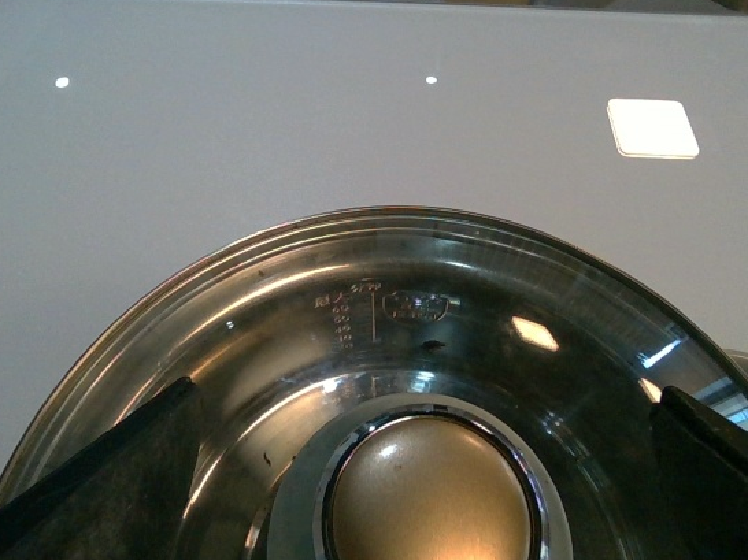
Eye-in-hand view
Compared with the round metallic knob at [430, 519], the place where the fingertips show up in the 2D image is higher.
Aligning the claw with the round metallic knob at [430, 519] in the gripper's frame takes 2 mm to the right and 19 mm down.
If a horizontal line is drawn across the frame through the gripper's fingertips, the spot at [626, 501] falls below it.
